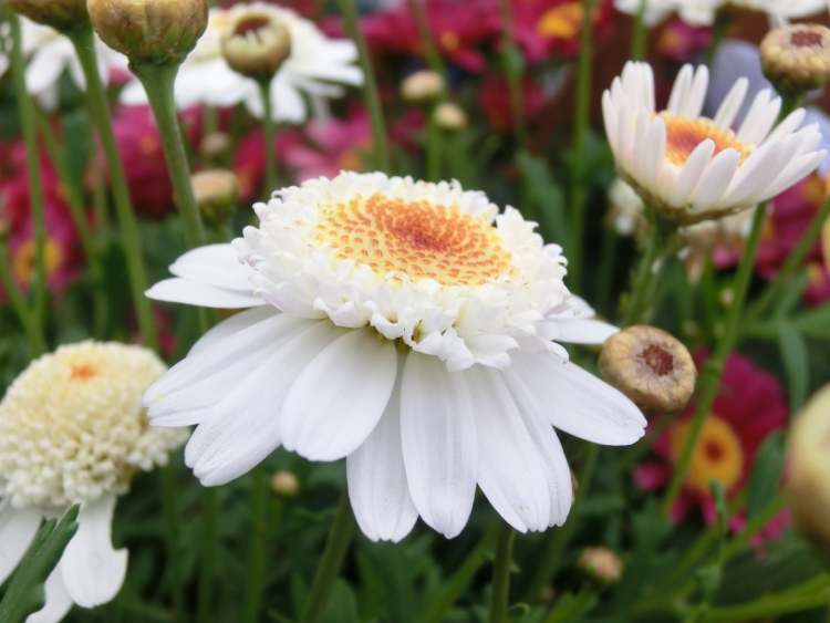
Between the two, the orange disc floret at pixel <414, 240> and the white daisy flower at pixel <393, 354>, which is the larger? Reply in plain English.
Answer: Physically, out of the white daisy flower at pixel <393, 354> and the orange disc floret at pixel <414, 240>, the larger is the white daisy flower.
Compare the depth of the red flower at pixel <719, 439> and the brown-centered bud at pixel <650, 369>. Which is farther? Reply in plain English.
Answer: As for the red flower at pixel <719, 439> and the brown-centered bud at pixel <650, 369>, the farther away is the red flower.
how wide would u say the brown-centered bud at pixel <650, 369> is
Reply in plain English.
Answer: From the image, the width of the brown-centered bud at pixel <650, 369> is estimated at 1.0cm.
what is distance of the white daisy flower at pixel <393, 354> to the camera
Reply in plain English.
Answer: The white daisy flower at pixel <393, 354> sits 13.8cm from the camera.
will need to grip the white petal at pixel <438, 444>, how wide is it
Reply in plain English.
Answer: The span of the white petal at pixel <438, 444> from edge to edge is 0.6cm.
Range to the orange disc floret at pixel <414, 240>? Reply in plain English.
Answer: In this image, the depth of the orange disc floret at pixel <414, 240> is roughly 14.5cm.
